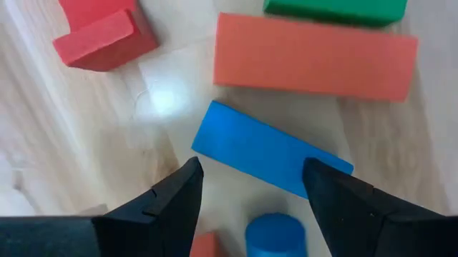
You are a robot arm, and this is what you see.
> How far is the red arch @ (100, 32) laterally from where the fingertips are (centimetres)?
left by 5.4
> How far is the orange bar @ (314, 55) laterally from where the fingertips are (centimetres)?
right by 2.1
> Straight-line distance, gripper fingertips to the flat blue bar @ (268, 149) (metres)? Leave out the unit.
0.016
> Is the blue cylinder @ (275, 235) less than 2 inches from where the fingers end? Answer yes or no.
Yes
